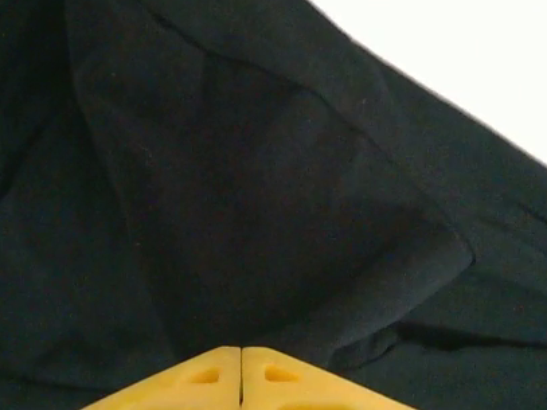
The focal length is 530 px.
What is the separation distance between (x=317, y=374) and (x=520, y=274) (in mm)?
315

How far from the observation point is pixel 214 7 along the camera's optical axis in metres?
0.23

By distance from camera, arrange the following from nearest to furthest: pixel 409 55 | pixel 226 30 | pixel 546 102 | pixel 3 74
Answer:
pixel 3 74, pixel 226 30, pixel 409 55, pixel 546 102

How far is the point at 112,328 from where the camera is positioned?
0.752ft

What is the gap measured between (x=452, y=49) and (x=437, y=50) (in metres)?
0.01

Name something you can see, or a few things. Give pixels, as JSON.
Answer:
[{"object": "black cloth", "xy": [247, 179]}]

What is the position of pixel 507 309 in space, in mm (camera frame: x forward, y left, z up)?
(355, -150, -67)

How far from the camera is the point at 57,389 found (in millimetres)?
220

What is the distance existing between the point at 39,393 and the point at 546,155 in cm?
33.9

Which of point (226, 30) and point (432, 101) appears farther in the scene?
point (432, 101)

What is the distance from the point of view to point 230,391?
0.245 ft

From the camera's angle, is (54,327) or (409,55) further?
(409,55)

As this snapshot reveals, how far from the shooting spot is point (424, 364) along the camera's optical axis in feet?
1.05

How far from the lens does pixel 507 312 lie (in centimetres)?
35.5

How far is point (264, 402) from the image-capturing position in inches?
2.83

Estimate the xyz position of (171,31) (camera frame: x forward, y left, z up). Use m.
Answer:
(0.223, 0.044, 0.075)

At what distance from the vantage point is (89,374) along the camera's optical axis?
0.742 feet

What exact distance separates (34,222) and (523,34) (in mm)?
317
